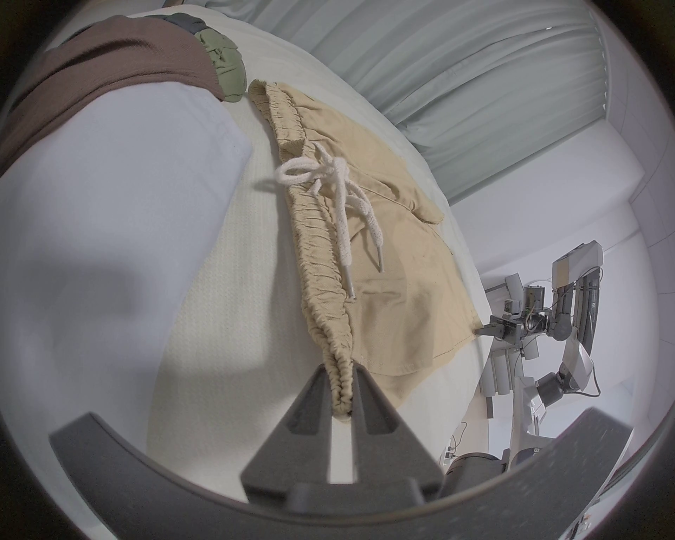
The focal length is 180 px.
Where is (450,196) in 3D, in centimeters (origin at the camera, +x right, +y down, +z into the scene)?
(126.9, -83.1, 175.4)

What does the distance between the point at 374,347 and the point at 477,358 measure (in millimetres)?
458

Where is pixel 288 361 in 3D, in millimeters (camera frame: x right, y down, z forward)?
(-26, 48, 87)

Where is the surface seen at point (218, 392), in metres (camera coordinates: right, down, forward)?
(-0.051, 0.052, 0.060)

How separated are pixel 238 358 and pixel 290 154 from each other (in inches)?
6.01

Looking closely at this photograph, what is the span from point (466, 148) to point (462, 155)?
8.1cm

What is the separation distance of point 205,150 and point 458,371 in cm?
40.3

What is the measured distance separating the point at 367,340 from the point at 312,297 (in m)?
0.053

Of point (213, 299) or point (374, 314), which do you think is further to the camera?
point (374, 314)

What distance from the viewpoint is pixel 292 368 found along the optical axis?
0.087 meters

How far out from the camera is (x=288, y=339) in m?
0.093

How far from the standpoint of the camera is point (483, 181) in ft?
5.034

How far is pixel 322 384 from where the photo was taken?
69mm

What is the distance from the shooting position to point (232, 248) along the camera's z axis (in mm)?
93

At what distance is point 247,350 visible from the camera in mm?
77

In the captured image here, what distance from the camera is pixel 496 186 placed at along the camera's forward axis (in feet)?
4.814

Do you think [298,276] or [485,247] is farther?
[485,247]

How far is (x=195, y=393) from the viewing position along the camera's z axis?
0.054 m

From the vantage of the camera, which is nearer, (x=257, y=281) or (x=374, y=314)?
(x=257, y=281)

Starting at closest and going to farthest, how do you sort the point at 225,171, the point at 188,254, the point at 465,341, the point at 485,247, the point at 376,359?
the point at 188,254 → the point at 225,171 → the point at 376,359 → the point at 465,341 → the point at 485,247

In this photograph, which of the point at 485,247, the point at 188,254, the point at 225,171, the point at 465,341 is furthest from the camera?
the point at 485,247

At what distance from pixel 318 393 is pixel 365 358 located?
57 millimetres

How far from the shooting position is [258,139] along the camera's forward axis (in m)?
0.135
